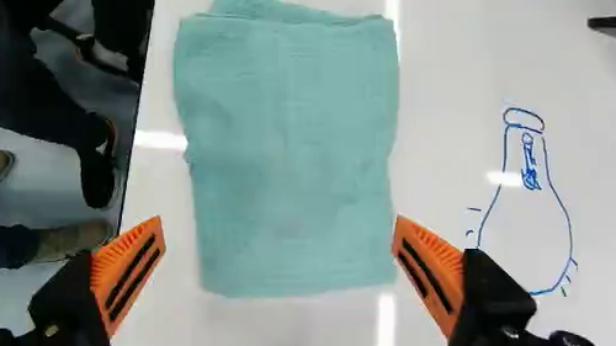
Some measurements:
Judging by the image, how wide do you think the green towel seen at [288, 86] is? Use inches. 6.5
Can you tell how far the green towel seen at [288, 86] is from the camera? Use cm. 24.1
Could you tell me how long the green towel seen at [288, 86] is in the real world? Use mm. 241
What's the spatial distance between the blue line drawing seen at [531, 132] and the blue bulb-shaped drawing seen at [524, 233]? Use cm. 9.6
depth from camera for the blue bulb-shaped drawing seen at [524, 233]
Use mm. 257
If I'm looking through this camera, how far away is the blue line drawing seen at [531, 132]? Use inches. 10.9
